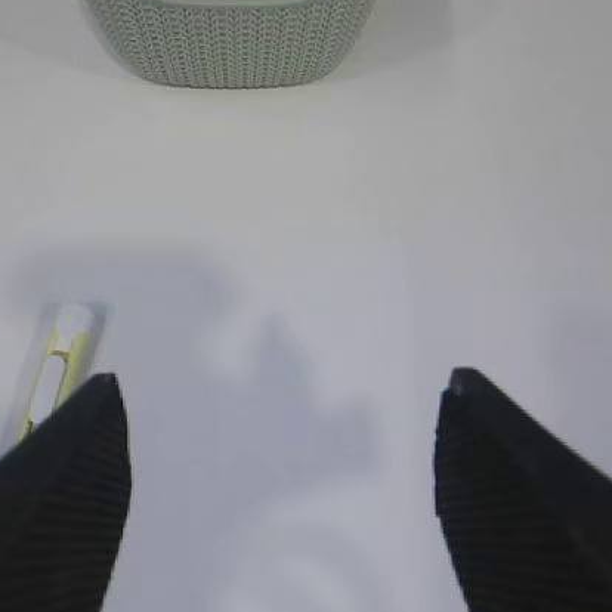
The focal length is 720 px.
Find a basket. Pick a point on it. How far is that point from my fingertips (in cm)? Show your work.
Where the fingertips would meet: at (279, 392), depth ≈ 12.1 cm
Basket: at (176, 37), depth ≈ 33.6 cm
Ahead = object depth − fingertip depth = 33.6 − 12.1 = 21.5 cm
Right of the fingertips ≈ -5.0 cm
Down from the fingertips ≈ -11.9 cm
Straight-line distance = √(ahead² + right² + down²) = √(21.5² + (-5.0)² + (-11.9)²) = 25.1 cm
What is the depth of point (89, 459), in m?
0.096
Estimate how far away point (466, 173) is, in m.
0.368
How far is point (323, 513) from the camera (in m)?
0.294
